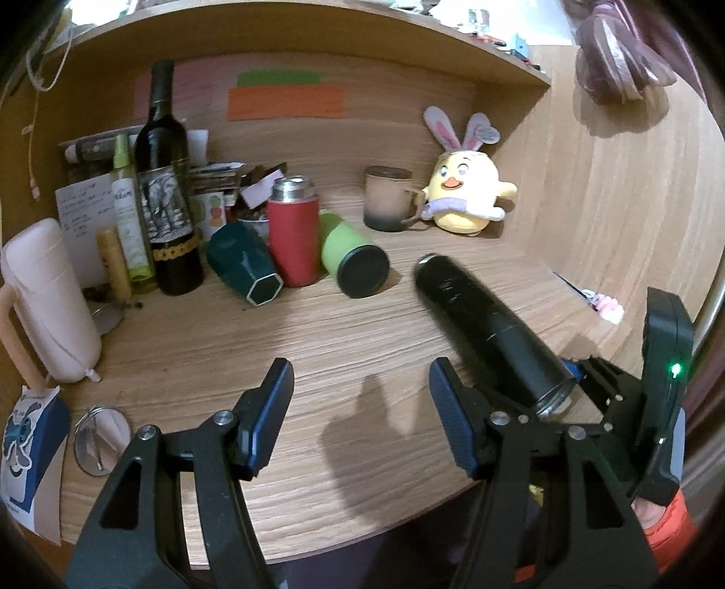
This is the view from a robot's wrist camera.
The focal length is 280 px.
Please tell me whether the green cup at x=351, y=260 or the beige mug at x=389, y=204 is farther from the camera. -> the beige mug
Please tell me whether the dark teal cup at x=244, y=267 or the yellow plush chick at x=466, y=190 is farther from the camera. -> the yellow plush chick
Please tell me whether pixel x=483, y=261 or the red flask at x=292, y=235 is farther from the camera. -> pixel x=483, y=261
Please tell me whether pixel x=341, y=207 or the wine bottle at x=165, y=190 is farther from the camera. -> pixel x=341, y=207
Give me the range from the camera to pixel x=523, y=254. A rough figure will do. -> about 49 centimetres
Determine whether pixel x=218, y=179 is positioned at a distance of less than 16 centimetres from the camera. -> no
